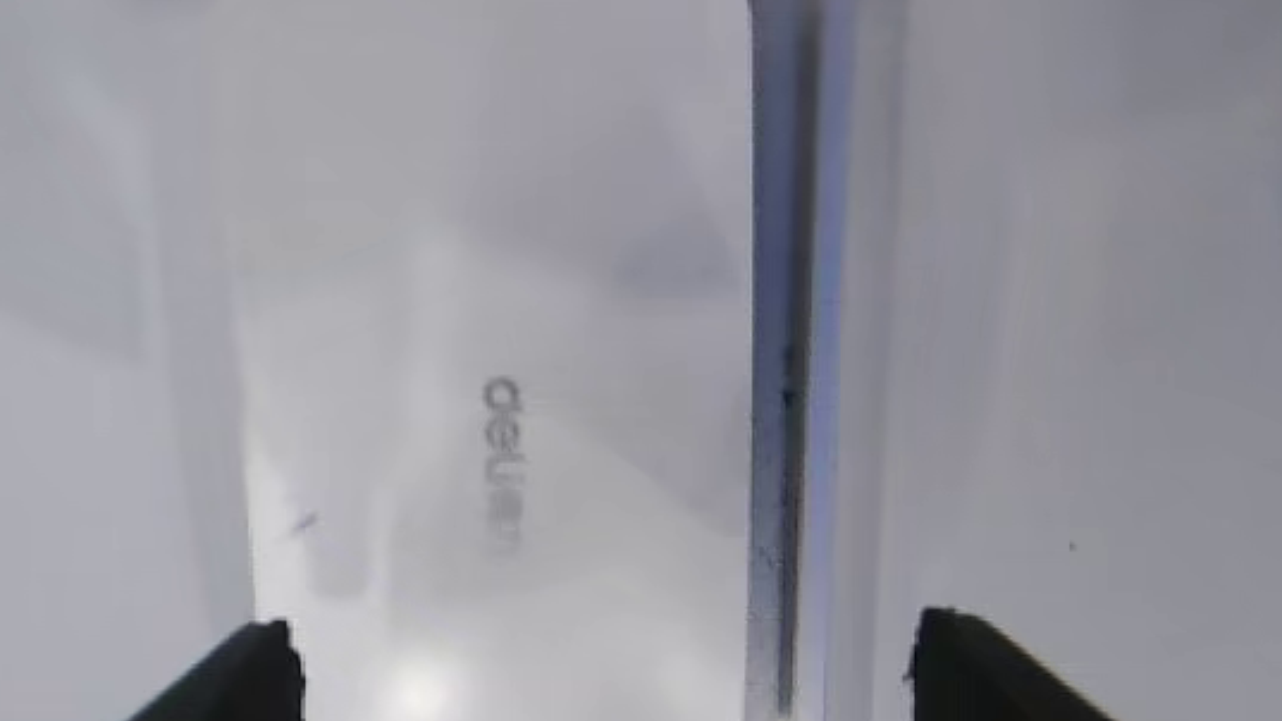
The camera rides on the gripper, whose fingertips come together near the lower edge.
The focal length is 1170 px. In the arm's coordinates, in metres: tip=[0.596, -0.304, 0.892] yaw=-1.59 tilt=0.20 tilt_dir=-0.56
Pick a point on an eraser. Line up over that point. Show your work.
Eraser: pixel (483, 440)
Spot straight below the gripper: (578, 587)
Offset right in the picture ≈ -0.011 m
Offset up in the picture ≈ 0.019 m
Picture right, in the arm's axes = (cos(yaw), sin(yaw)) = (cos(-1.59), sin(-1.59)) = (-0.019, -1.000)
Picture up, in the arm's axes = (-sin(yaw), cos(yaw)) = (1.000, -0.019)
Move = offset right × picture right + offset up × picture up = -0.011 × (-0.019, -1.000) + 0.019 × (1.000, -0.019) = (0.019, 0.011) m
New position = tip + move = (0.596, -0.304) + (0.019, 0.011) = (0.615, -0.293) m
Length of the move = √(0.019² + 0.011²) = 0.022 m
Lined up already (within 0.02 m)? 0.022 ≥ 0.02, so no
